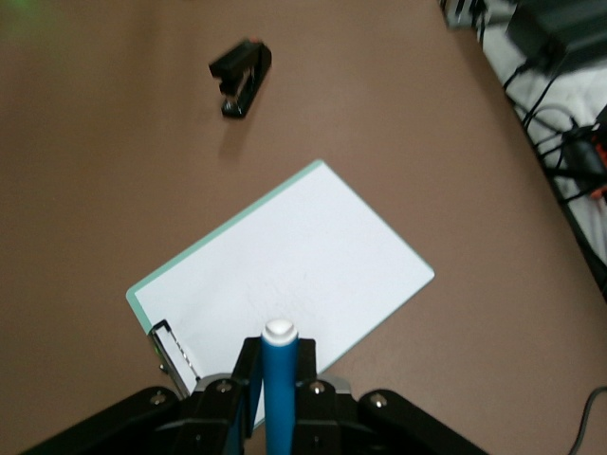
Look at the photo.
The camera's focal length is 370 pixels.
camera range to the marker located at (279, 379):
15.1 centimetres.
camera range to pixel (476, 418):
36.4 centimetres.
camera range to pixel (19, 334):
43.9 centimetres.
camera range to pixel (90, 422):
9.9 centimetres.
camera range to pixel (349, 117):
54.9 centimetres.
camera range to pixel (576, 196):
46.2 centimetres.
